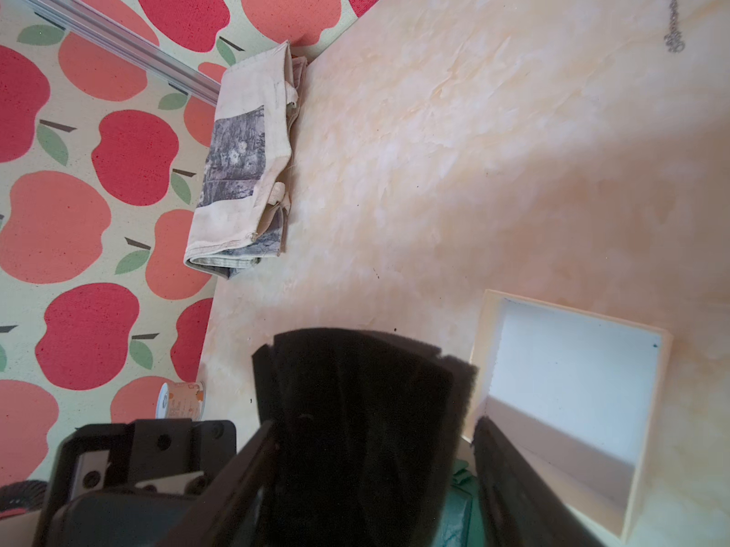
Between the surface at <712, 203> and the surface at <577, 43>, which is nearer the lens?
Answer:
the surface at <712, 203>
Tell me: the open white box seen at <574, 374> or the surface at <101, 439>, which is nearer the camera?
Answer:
the surface at <101, 439>
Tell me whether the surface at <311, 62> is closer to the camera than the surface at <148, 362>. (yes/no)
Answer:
yes
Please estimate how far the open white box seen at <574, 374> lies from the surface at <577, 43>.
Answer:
8.1 in
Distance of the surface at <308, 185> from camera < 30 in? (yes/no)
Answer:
yes
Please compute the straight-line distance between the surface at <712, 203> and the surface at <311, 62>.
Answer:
22.5 in
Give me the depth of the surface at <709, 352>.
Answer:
5.3 in
